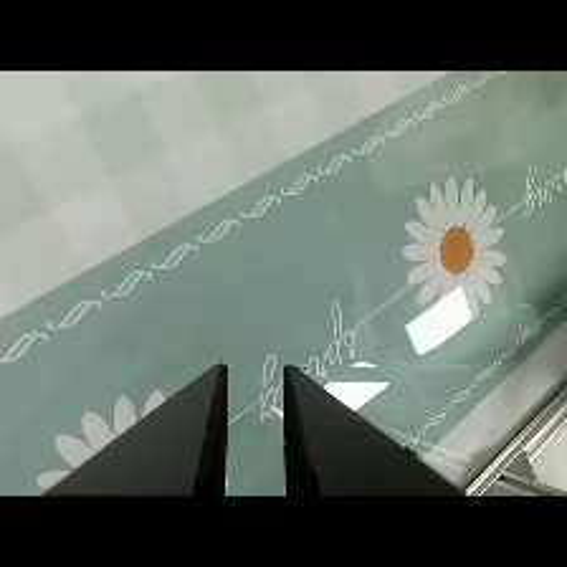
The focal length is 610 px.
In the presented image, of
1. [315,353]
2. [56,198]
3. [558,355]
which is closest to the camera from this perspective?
[56,198]

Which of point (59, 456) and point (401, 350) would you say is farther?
point (401, 350)

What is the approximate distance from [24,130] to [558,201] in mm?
464

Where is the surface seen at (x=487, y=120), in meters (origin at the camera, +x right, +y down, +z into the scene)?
(0.186, -0.144, 0.506)

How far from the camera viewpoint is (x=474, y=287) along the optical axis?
507mm

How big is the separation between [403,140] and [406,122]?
0.045 feet

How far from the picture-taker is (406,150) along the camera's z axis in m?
0.461

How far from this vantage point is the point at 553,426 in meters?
0.561

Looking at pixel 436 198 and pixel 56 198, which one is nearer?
pixel 56 198

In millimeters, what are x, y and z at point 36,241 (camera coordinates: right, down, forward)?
(-123, -28, 328)

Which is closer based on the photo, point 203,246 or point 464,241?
point 203,246

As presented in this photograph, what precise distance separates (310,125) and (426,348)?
0.648 feet

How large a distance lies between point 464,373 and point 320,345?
0.501 feet

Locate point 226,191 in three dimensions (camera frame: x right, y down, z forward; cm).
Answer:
(-2.4, -6.5, 38.5)

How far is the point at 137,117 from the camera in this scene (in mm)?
353

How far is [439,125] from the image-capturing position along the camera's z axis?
47.8cm

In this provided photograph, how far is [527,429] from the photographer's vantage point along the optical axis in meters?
0.549

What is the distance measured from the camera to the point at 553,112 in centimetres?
55.0

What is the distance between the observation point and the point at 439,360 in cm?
49.0

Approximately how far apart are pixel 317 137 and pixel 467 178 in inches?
5.94

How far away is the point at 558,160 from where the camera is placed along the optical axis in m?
0.557

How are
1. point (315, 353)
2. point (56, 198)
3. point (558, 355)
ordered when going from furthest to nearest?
point (558, 355) → point (315, 353) → point (56, 198)

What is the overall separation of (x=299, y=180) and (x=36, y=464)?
240mm
